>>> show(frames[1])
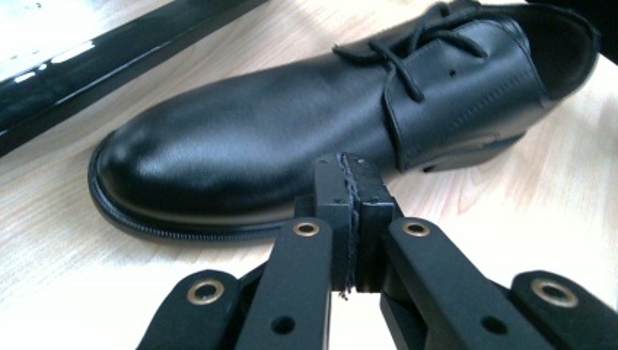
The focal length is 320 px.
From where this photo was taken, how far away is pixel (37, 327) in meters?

0.132 m

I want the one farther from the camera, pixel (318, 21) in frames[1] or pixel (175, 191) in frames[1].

pixel (318, 21) in frames[1]

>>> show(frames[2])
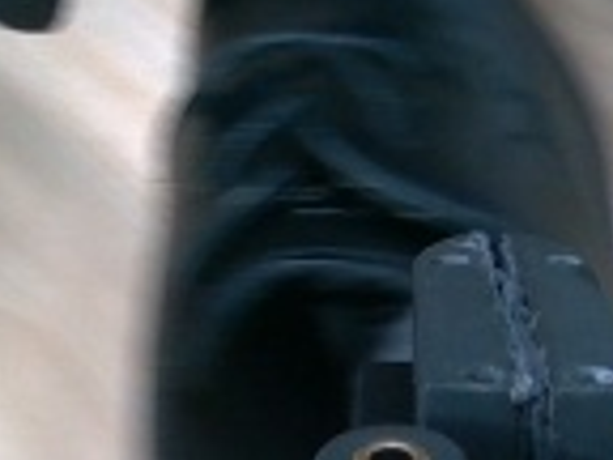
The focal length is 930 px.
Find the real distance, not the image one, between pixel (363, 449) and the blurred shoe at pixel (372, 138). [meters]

0.098 m

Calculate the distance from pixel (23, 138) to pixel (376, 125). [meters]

0.193 m

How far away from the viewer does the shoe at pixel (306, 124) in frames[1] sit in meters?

0.143 m

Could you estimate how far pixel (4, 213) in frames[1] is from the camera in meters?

0.147 m

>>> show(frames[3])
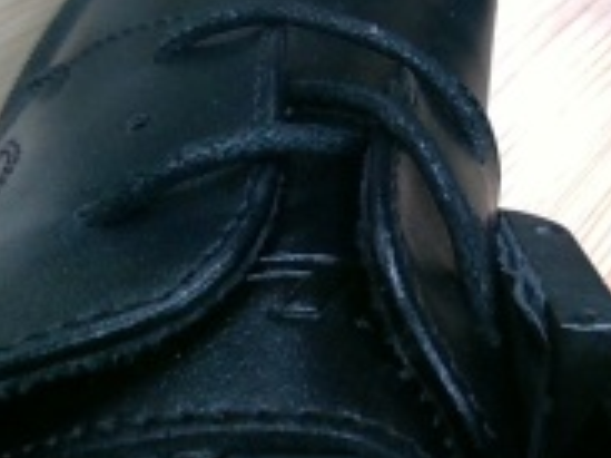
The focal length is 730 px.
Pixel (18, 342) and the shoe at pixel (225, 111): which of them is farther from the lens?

the shoe at pixel (225, 111)

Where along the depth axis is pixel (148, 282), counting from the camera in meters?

0.073 m

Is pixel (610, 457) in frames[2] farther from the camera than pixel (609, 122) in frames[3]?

no

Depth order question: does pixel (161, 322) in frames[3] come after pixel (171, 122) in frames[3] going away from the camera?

no

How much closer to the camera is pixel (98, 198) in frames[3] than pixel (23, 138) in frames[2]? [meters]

0.244 m

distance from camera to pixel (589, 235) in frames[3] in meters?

0.221 m

